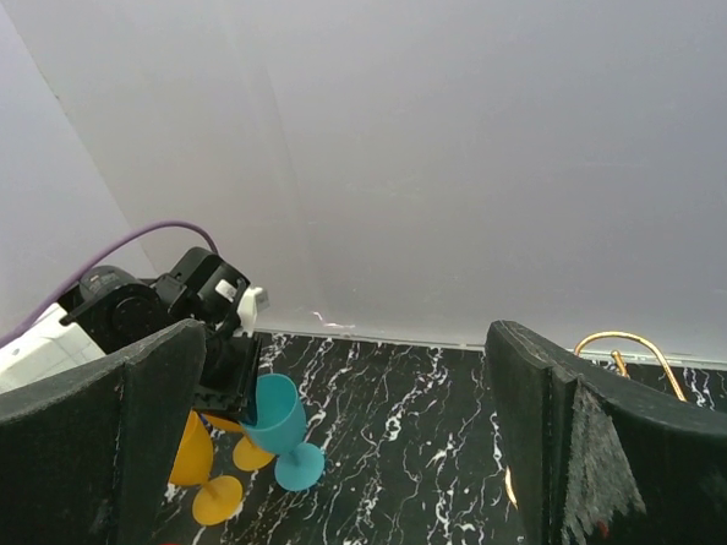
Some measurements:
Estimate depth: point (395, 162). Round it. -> 72 cm
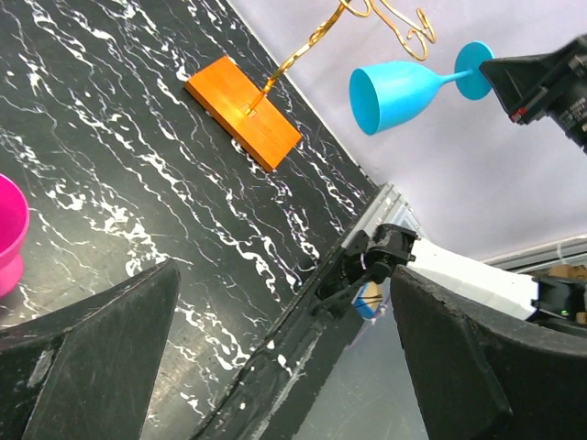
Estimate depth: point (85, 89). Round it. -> 52 cm
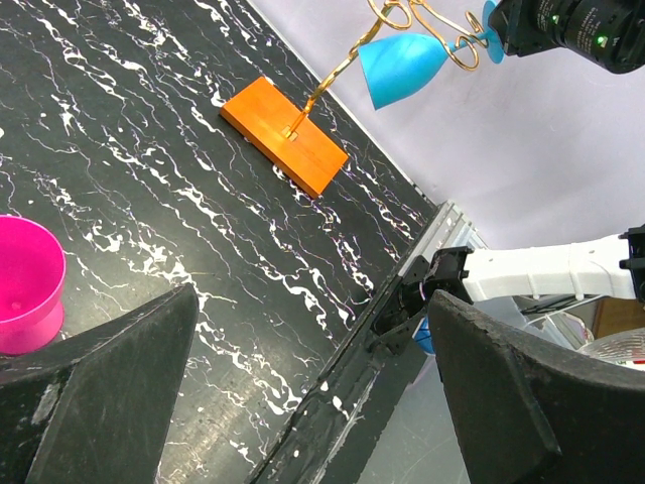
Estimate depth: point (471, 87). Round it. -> 69 cm
